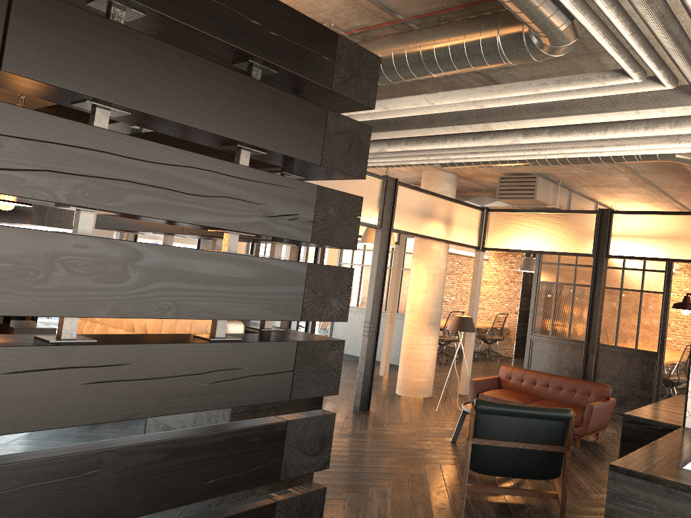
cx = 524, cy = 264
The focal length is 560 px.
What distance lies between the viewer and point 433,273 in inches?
302

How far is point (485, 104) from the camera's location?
361 centimetres

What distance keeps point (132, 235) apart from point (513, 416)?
3.06m

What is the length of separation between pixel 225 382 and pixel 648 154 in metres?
3.46

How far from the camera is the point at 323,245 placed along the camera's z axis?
2.83 metres

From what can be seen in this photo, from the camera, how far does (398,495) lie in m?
4.06

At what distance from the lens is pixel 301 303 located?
274 centimetres

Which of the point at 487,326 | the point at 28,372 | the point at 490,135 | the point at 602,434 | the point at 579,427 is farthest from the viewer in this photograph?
the point at 487,326

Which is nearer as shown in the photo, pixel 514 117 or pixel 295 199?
pixel 295 199

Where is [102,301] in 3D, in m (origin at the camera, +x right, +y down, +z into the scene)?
(-1.52, 0.13, 2.03)

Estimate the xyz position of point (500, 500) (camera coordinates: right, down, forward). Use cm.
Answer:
(-17, 175, 417)

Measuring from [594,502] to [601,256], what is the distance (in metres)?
3.52

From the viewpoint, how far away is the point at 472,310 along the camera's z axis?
8.18 metres

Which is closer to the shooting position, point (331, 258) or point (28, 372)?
point (28, 372)

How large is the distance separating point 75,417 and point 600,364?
22.5 ft

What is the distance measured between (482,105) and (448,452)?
325 cm

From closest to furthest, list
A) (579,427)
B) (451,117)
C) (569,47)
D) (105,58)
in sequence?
(105,58) → (569,47) → (451,117) → (579,427)

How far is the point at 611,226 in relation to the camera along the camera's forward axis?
7197 millimetres

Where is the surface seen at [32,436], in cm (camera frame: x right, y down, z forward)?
(-169, 59, 193)

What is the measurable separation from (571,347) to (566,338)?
16 centimetres

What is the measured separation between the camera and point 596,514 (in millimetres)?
4095

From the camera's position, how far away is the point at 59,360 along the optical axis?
6.35 feet

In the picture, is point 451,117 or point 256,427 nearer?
point 256,427
